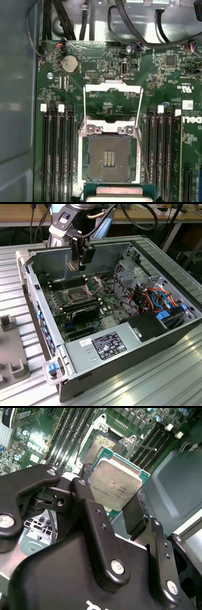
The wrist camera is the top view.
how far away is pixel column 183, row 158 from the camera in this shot Pixel column 183, row 158 sits about 11.6 in away.
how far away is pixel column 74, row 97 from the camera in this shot Pixel column 74, row 97 sits about 11.9 in away.
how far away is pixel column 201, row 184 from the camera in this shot Pixel column 201, row 184 sits about 11.3 in away.
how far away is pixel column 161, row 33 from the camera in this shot Pixel column 161, row 33 sits about 12.3 in away.
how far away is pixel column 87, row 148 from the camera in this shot Pixel column 87, row 148 sits about 11.5 in away.
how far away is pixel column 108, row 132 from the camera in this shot Pixel column 108, row 132 sits about 11.5 in away.
